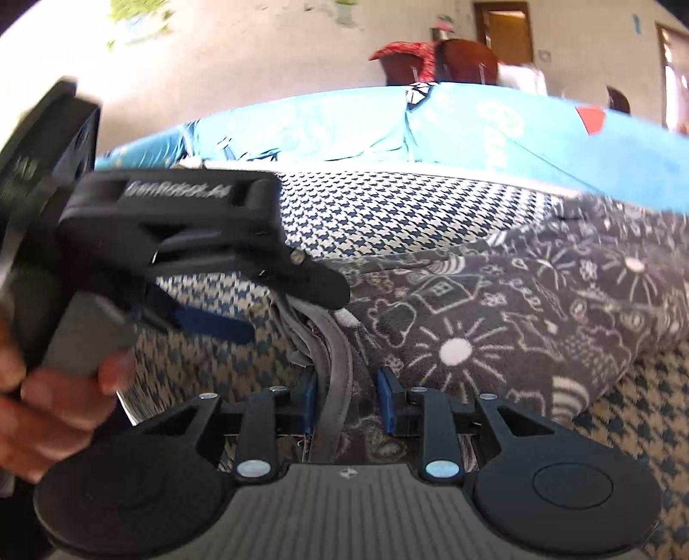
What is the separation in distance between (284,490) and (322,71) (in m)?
1.95

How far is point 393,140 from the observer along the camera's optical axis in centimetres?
55.4

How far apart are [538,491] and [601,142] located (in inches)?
22.97

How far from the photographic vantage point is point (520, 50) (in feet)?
8.61

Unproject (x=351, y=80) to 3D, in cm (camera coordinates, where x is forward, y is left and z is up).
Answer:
(161.1, -2.6, 131.9)

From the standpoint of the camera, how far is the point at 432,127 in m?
0.51

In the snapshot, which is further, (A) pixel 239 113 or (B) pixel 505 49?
(B) pixel 505 49

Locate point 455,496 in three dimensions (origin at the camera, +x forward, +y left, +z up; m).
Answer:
(0.048, -0.020, -0.036)

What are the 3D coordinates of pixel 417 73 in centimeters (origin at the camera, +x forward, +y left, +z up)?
(140.5, -38.8, 123.5)

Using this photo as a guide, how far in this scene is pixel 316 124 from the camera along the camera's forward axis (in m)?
0.62

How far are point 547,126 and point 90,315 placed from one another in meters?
0.61

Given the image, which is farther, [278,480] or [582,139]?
[582,139]

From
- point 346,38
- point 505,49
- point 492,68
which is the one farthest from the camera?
point 505,49

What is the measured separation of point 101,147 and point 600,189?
5.326 feet

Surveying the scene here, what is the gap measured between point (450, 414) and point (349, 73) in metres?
2.05

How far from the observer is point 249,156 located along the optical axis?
2.434 ft

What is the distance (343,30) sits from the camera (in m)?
1.42

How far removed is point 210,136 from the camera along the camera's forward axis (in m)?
0.79

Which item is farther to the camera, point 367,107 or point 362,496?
point 367,107

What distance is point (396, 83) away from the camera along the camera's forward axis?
5.224ft

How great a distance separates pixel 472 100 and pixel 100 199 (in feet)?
1.92

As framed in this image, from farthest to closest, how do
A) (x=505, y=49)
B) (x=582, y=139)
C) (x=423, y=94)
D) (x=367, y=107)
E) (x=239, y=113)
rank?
(x=505, y=49) → (x=239, y=113) → (x=367, y=107) → (x=423, y=94) → (x=582, y=139)

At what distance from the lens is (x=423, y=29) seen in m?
1.79
